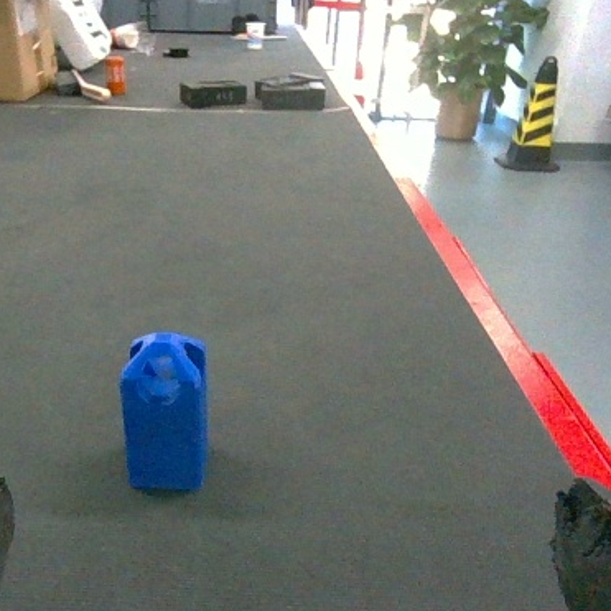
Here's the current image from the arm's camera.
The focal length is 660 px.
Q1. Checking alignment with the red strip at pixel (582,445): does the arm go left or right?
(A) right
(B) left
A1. A

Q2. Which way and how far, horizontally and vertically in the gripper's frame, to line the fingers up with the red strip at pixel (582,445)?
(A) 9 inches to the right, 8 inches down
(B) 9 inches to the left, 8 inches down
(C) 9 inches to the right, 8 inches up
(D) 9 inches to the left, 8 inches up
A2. A

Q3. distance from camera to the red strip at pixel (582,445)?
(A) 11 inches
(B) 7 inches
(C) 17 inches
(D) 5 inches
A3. C

